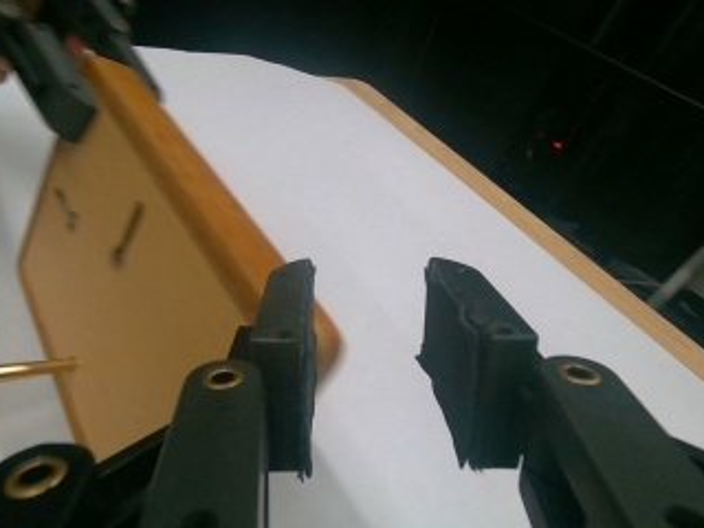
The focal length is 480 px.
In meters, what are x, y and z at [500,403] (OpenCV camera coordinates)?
(0.023, 0.022, 0.076)

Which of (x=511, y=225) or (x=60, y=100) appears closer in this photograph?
(x=60, y=100)

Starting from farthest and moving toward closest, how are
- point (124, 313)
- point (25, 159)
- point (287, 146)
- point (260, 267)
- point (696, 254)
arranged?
point (696, 254), point (287, 146), point (25, 159), point (124, 313), point (260, 267)

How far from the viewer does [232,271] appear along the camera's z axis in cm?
13.1

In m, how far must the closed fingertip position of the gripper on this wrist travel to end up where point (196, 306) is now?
0.056

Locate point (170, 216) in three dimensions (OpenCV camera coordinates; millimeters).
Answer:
(-57, -15, 148)

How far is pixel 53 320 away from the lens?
0.676 feet

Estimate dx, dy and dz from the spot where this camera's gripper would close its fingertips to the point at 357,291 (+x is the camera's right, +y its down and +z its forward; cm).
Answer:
(0.0, 1.2, 21.2)

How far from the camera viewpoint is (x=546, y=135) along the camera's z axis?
6.133ft

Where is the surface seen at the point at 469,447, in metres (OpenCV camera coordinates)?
(0.019, 0.030, 0.079)

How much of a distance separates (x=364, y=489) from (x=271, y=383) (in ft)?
0.567

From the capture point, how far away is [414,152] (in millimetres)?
537

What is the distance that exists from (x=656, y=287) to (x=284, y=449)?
74.66 inches

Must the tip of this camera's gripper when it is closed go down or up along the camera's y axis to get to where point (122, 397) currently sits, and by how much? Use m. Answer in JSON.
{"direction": "down", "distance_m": 0.041}

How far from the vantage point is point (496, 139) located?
1665 millimetres

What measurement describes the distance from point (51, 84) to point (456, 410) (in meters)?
0.184

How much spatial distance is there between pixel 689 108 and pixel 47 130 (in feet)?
3.687

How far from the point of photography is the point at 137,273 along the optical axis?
0.160 meters

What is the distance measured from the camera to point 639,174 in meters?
1.632

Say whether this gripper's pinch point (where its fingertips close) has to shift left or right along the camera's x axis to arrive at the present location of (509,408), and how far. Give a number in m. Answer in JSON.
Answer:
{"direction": "right", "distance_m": 0.021}

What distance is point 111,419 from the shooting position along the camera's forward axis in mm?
171

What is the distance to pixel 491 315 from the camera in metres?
0.078

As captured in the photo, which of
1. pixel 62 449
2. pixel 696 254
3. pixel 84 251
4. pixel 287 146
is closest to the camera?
pixel 62 449

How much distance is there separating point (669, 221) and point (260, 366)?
187.3cm

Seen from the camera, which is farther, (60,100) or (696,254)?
(696,254)

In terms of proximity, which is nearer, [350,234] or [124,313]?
[124,313]

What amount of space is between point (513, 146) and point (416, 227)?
1457 mm
